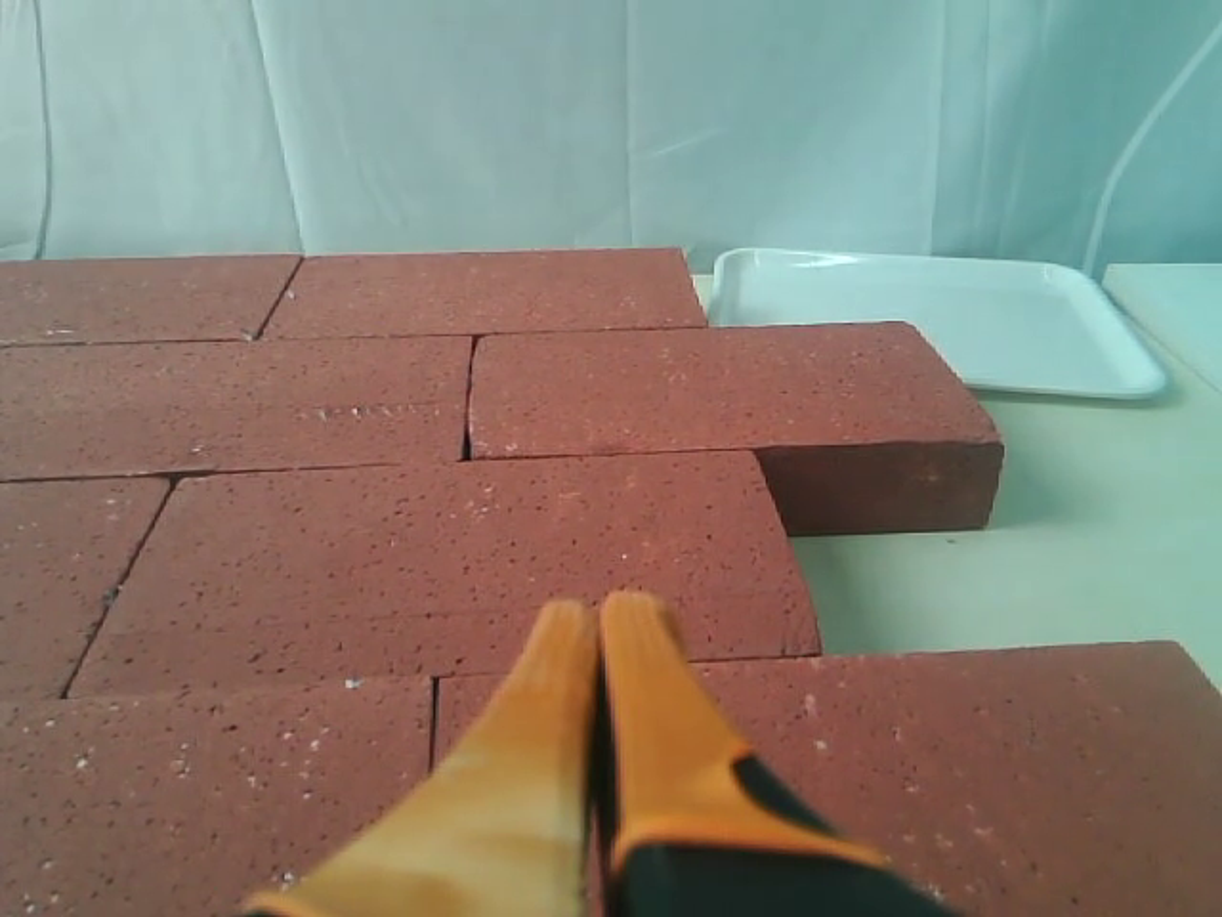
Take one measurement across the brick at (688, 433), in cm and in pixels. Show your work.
Real size ~ 23.0 cm
Edges: (473, 441), (992, 424)
Apparent size = sqrt((992 - 473)**2 + (441 - 424)**2) = 519 px
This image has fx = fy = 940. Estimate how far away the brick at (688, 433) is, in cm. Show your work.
Depth = focal length * real size / apparent size = 940 * 23.0 / 519 = 41.7 cm
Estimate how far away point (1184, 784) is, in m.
0.265
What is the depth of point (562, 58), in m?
0.644
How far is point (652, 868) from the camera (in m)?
0.065
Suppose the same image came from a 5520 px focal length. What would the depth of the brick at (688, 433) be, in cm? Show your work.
Depth = focal length * real size / apparent size = 5520 * 23.0 / 519 = 244.6 cm
